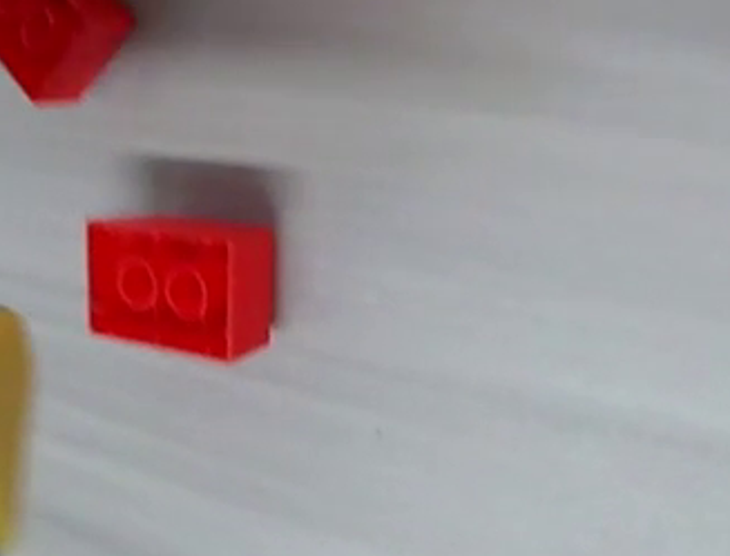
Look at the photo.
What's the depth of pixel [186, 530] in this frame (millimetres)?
279 mm from the camera.

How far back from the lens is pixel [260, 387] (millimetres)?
Pixel [260, 387] sits about 257 mm away.

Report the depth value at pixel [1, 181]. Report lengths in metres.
Somewhere near 0.287 m.

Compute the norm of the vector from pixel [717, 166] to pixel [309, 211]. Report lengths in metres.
About 0.102 m apart.

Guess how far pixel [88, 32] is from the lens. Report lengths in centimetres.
23.8 cm or so.

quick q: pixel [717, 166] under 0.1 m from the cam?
No.

